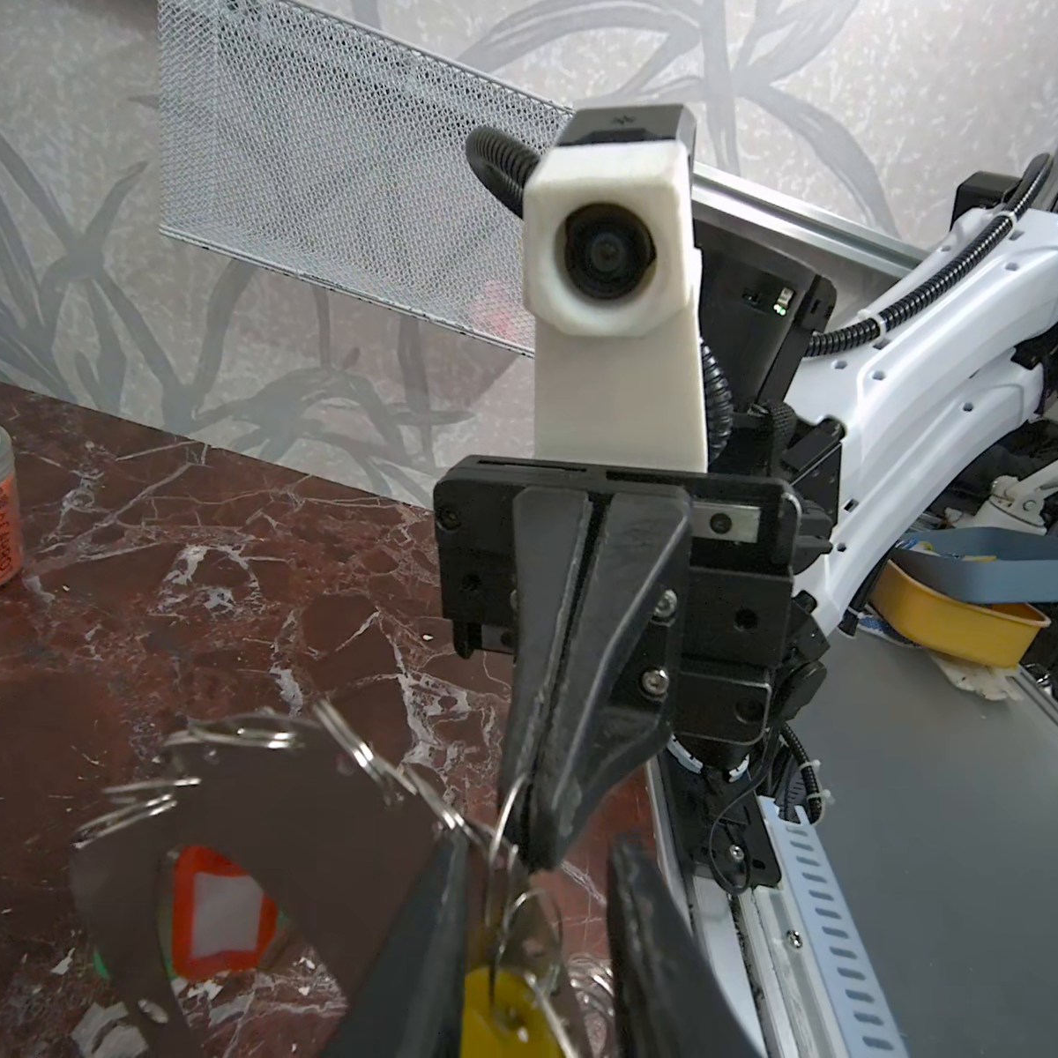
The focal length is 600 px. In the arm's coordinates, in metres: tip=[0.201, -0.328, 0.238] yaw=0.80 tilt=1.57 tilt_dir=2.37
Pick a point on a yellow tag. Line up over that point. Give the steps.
Yellow tag: pixel (502, 1016)
Where the gripper would land: (515, 917)
Gap right in the picture ≈ 0.001 m
Gap up in the picture ≈ -0.007 m
Picture right, in the arm's axes = (cos(yaw), sin(yaw)) = (cos(0.80), sin(0.80)) = (0.697, 0.717)
Picture up, in the arm's axes = (-sin(yaw), cos(yaw)) = (-0.717, 0.697)
Move = gap right × picture right + gap up × picture up = 0.001 × (0.697, 0.717) + (-0.007) × (-0.717, 0.697) = (0.006, -0.004) m
Target = tip + move = (0.201, -0.328) + (0.006, -0.004) = (0.207, -0.332) m
Distance to move = √(0.006² + (-0.004)²) = 0.007 m
Lined up before the move (within 0.02 m)? 0.007 < 0.02, so yes
